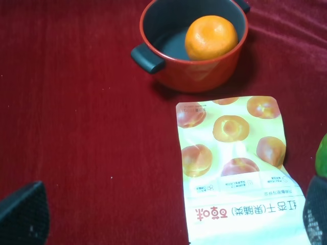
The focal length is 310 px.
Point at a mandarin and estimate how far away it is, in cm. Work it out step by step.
Position in the image: (210, 37)
Opposite edges: (185, 44), (235, 30)
Size in the image = √((235 − 185)² + (44 − 30)²) = 52 px
Physical size ≈ 7.0 cm
Depth = focal length × physical size ÷ size in the image = 310 × 7.0 ÷ 52 = 41.7 cm
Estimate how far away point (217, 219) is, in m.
0.342
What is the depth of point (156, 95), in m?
0.445
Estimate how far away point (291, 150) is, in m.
0.395
